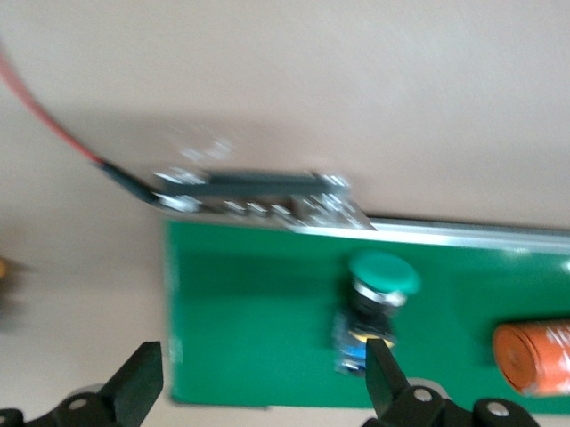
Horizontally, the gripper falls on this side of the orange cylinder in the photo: left
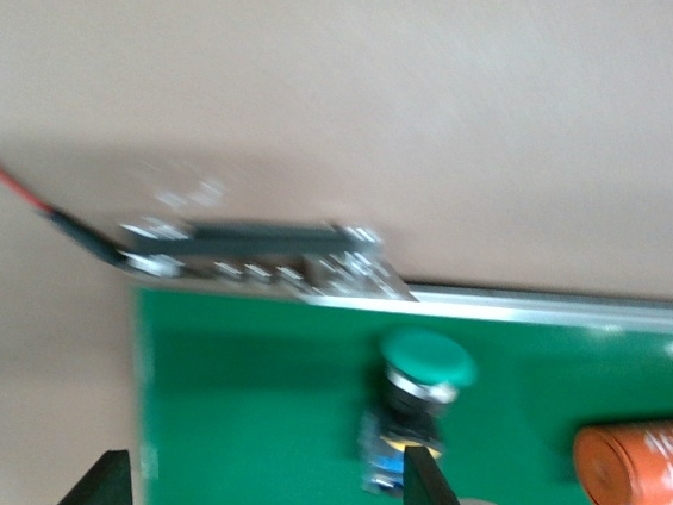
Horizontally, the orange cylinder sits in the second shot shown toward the right.
